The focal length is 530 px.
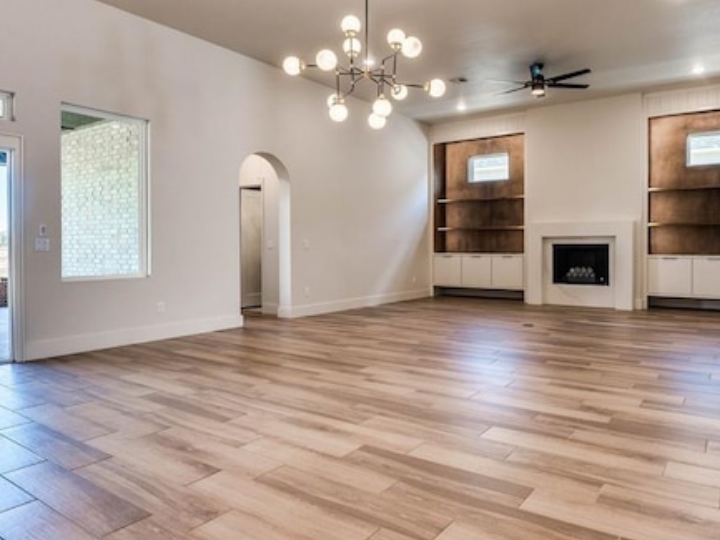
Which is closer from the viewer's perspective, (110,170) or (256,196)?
(110,170)

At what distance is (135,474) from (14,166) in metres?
3.67

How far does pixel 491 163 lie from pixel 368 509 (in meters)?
8.62

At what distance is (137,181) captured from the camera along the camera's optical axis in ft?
19.6

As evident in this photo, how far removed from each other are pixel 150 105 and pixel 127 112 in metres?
0.28

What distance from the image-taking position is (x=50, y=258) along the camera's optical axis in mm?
5256

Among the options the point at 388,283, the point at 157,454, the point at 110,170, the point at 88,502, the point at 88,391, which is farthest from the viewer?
the point at 388,283

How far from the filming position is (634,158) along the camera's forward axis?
8029mm

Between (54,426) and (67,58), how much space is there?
3673 mm

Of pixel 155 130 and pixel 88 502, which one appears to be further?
pixel 155 130

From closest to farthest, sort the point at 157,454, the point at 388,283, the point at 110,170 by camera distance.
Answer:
the point at 157,454 < the point at 110,170 < the point at 388,283

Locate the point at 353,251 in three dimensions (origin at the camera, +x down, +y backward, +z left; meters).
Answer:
(-0.30, -8.60, 0.08)

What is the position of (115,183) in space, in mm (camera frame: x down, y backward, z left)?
(-937, -5942, 2591)

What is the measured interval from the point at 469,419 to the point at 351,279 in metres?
5.55

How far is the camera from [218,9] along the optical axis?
216 inches

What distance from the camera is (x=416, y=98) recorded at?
892 cm

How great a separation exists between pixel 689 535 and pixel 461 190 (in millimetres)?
8792

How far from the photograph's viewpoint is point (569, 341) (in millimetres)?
5507

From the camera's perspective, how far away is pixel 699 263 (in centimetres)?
764

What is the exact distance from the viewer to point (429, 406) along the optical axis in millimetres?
3442

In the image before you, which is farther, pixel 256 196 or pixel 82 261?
pixel 256 196

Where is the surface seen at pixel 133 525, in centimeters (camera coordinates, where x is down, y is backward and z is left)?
(95, -212, 83)

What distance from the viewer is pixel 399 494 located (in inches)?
89.0
